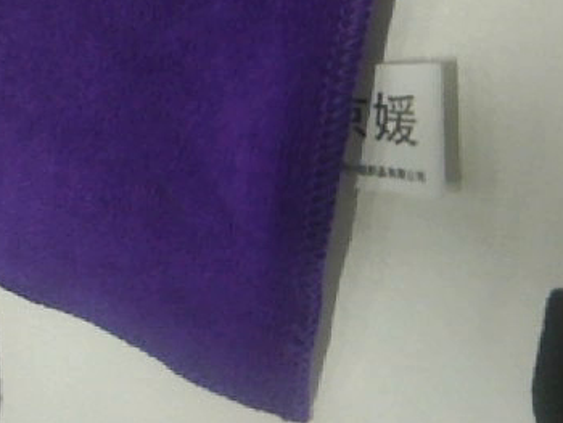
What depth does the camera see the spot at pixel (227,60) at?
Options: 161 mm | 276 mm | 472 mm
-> 161 mm
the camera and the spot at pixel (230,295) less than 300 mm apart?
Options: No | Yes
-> Yes
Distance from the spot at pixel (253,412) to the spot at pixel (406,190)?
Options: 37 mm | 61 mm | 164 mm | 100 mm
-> 61 mm
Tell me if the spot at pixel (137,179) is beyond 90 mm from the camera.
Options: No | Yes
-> Yes
